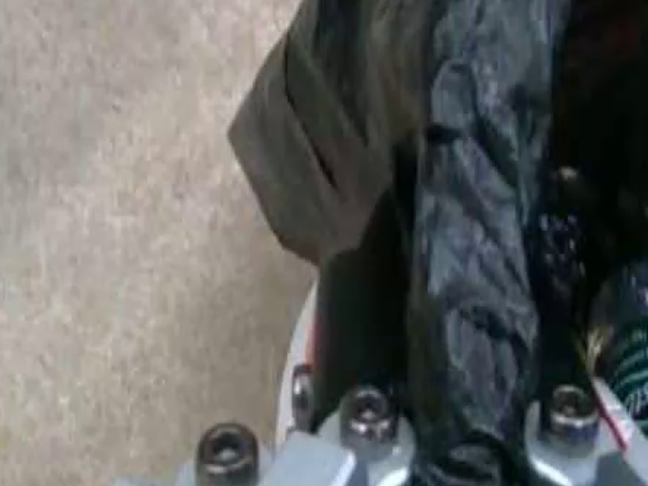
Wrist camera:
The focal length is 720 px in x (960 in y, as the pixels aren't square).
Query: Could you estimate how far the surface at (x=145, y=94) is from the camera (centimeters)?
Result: 33.8 centimeters.
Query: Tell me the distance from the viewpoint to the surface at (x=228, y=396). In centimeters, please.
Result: 32.6 centimeters.
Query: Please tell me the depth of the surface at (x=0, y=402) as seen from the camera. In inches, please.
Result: 11.8 inches.
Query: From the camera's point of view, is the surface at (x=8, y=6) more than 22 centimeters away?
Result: Yes.
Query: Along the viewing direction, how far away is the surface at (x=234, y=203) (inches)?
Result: 13.4 inches.
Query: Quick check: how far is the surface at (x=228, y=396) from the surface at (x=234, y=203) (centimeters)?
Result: 6.8 centimeters.
